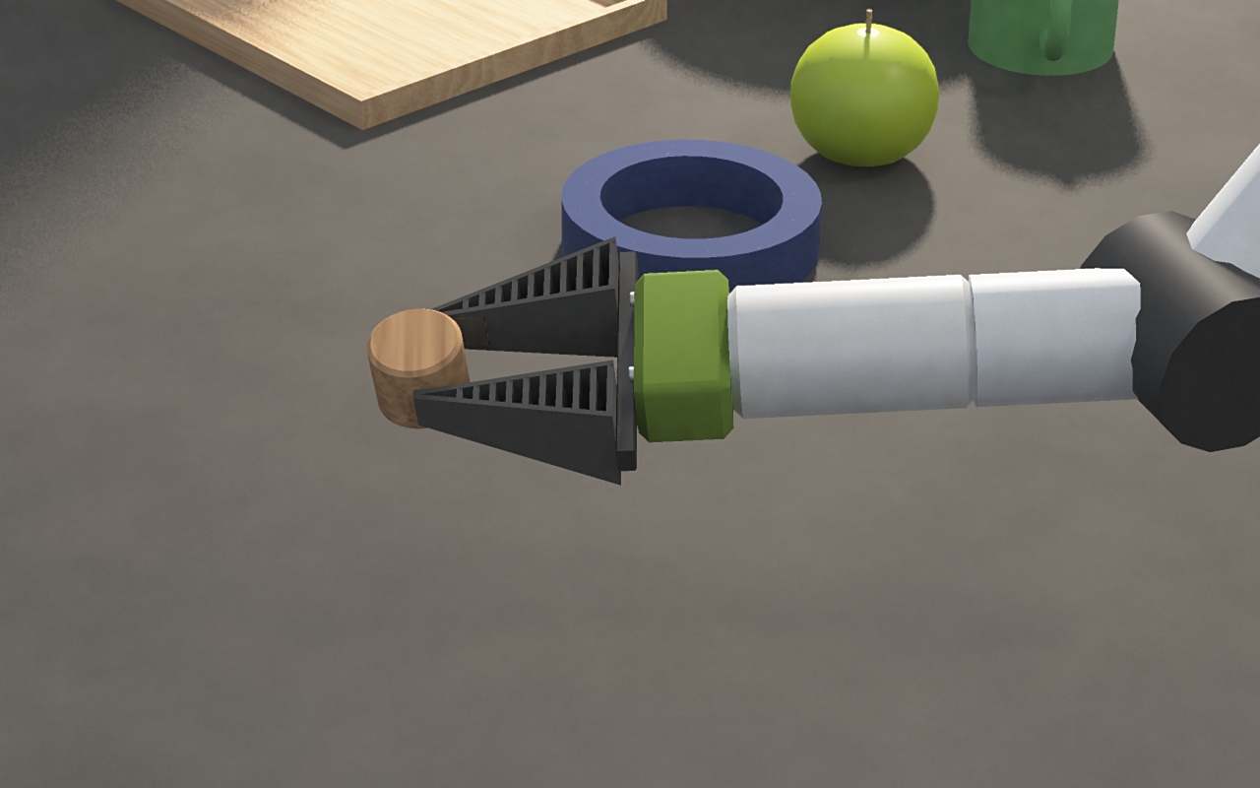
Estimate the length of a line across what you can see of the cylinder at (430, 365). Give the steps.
True size ≈ 3.1 cm
Endpoints: (372, 378), (464, 359)
Size in pixels = √((464 - 372)² + (378 - 359)²) = 94 px
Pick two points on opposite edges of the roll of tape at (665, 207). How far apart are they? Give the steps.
True size ≈ 10.8 cm
Endpoints: (562, 192), (819, 231)
Size in pixels = √((819 - 562)² + (231 - 192)²) = 260 px
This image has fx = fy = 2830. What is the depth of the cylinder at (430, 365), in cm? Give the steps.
Depth = focal length × true size / size in pixels = 2830 × 3.1 / 94 = 93.3 cm
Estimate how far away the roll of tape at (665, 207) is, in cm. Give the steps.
Depth = focal length × true size / size in pixels = 2830 × 10.8 / 260 = 117.6 cm
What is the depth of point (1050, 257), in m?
1.180
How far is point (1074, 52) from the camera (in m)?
1.332
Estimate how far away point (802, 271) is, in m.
1.157
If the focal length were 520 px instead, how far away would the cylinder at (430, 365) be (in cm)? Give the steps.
Depth = focal length × true size / size in pixels = 520 × 3.1 / 94 = 17.1 cm
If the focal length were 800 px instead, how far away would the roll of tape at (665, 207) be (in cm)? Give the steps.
Depth = focal length × true size / size in pixels = 800 × 10.8 / 260 = 33.2 cm
